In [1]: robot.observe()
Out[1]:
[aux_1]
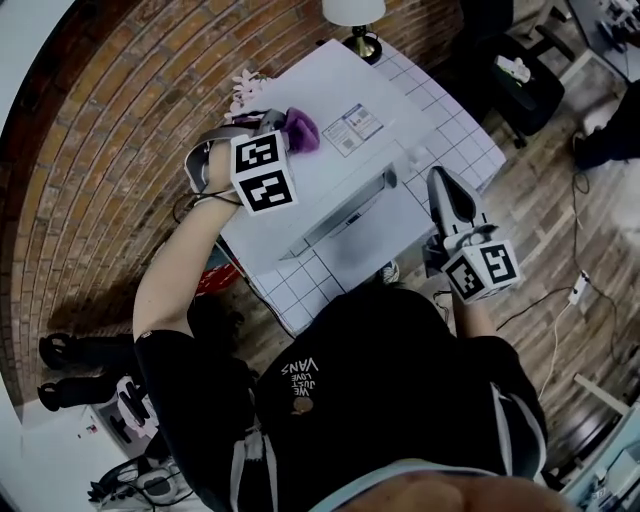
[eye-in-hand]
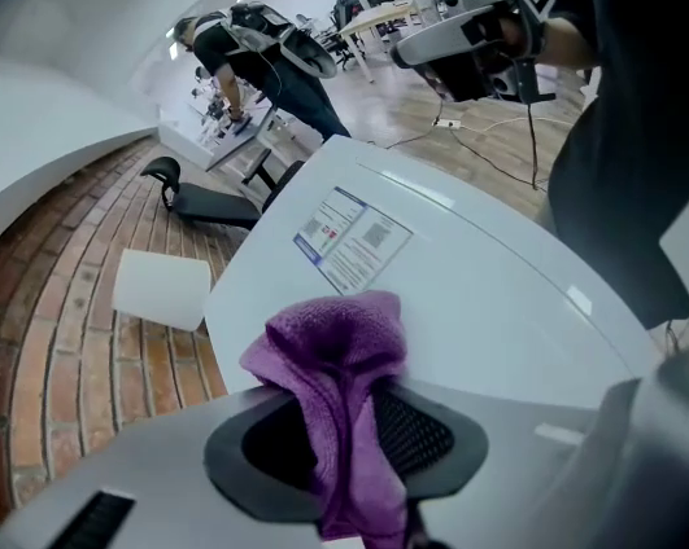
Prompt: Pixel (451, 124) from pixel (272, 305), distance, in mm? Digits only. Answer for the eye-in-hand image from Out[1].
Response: 1864

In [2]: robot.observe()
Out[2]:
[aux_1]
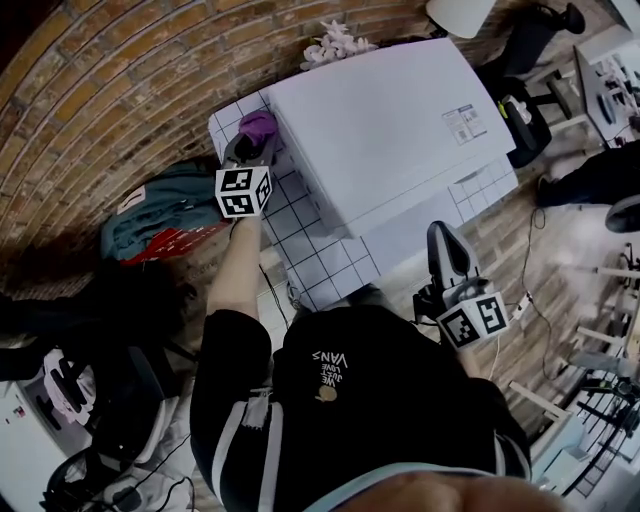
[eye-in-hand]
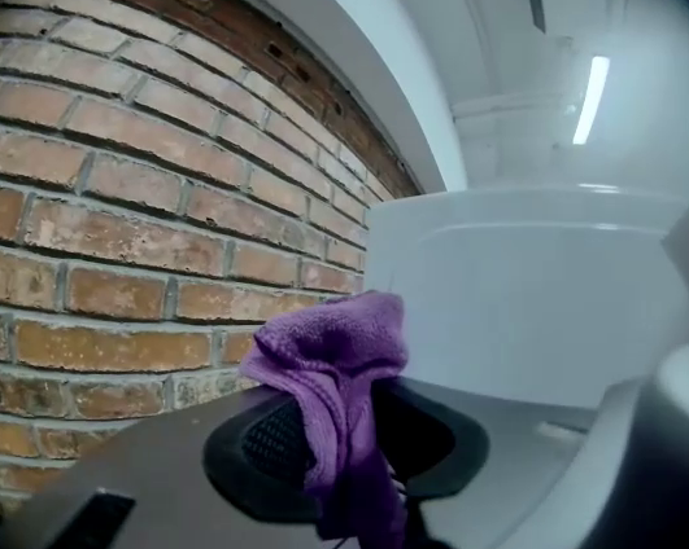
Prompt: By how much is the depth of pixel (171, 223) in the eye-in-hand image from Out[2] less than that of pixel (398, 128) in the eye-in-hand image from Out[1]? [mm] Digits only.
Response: 1309

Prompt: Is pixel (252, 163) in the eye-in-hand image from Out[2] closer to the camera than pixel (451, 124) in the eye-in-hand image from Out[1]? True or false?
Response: true

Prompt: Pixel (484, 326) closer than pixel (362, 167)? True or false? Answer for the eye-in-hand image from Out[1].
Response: true

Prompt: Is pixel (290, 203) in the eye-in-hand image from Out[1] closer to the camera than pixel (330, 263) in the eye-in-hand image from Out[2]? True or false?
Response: true

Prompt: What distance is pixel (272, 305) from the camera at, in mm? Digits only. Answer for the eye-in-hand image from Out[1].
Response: 173

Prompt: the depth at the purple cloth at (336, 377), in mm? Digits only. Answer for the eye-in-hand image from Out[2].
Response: 83

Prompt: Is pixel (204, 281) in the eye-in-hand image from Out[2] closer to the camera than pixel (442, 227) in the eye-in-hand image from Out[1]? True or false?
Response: false

